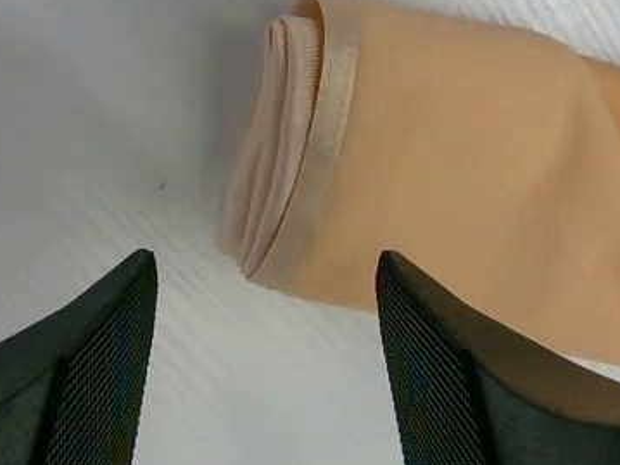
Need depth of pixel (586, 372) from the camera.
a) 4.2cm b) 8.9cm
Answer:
b) 8.9cm
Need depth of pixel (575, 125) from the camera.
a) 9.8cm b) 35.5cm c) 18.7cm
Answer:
c) 18.7cm
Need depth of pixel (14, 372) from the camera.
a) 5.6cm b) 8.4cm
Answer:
b) 8.4cm
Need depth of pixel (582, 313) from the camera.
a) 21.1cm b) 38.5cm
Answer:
a) 21.1cm
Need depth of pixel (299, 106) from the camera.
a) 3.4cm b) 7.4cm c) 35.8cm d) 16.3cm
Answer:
d) 16.3cm
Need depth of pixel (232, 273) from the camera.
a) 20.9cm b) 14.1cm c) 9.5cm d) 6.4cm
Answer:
a) 20.9cm
